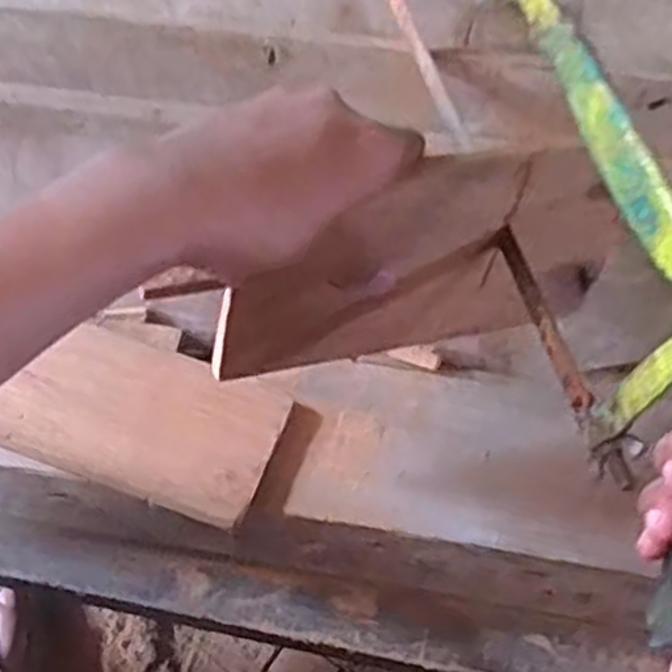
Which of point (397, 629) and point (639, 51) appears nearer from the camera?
point (397, 629)

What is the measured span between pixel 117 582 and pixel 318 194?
0.860 ft

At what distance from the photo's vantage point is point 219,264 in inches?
14.76

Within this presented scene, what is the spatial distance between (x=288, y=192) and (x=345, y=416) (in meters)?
0.194

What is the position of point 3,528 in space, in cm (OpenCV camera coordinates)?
(-20.1, 11.5, 49.9)

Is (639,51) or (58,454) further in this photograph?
(639,51)

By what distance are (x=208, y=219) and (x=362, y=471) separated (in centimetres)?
20.6

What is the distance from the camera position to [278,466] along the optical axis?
19.81 inches

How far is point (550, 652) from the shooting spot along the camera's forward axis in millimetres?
509

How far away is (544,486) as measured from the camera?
52.4 cm

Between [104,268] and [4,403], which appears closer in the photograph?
[104,268]

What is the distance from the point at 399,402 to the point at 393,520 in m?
0.093

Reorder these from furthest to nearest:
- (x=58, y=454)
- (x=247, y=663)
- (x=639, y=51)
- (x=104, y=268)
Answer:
(x=247, y=663), (x=639, y=51), (x=58, y=454), (x=104, y=268)

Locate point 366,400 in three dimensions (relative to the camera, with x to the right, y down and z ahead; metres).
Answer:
(0.017, 0.043, 0.554)

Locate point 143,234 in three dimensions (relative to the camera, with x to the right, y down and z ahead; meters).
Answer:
(-0.074, -0.037, 0.340)

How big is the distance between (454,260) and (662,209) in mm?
119

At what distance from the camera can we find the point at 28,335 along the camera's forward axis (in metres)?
0.321

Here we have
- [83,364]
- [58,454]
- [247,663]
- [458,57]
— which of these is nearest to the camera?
[58,454]

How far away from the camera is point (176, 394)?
524 millimetres

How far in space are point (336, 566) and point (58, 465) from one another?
17.0cm

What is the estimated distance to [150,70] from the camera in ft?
1.887

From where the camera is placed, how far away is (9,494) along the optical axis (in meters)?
0.486

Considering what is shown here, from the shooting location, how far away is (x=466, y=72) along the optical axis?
23.03 inches
